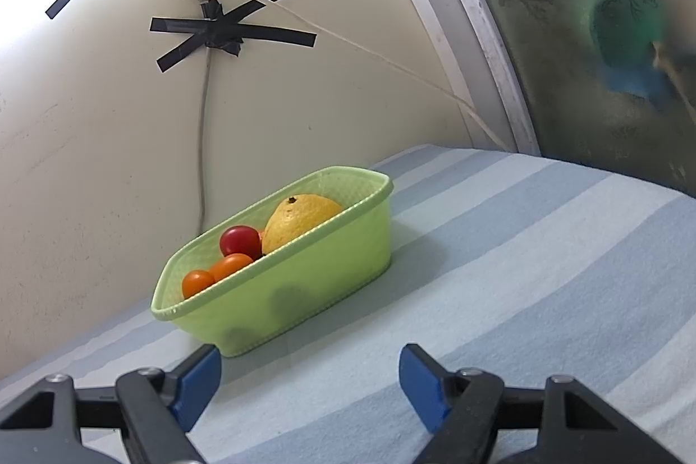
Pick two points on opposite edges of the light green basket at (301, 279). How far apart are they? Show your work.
True size ≈ 14.2 cm
Edges: (174, 322), (388, 199)
Size in pixels = √((388 - 174)² + (322 - 199)²) = 247 px
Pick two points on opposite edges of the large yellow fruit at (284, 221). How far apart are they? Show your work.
True size ≈ 4.8 cm
Edges: (262, 235), (326, 198)
Size in pixels = √((326 - 262)² + (235 - 198)²) = 74 px
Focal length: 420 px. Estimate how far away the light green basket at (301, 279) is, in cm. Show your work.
Depth = focal length × true size / size in pixels = 420 × 14.2 / 247 = 24.1 cm
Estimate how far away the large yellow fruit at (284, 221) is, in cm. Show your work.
Depth = focal length × true size / size in pixels = 420 × 4.8 / 74 = 27.2 cm
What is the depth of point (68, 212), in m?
0.48
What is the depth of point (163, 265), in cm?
52.7
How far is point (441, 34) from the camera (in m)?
0.46
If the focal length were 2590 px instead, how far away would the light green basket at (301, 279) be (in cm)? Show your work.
Depth = focal length × true size / size in pixels = 2590 × 14.2 / 247 = 148.9 cm
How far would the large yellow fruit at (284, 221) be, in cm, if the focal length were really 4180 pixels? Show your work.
Depth = focal length × true size / size in pixels = 4180 × 4.8 / 74 = 271.1 cm
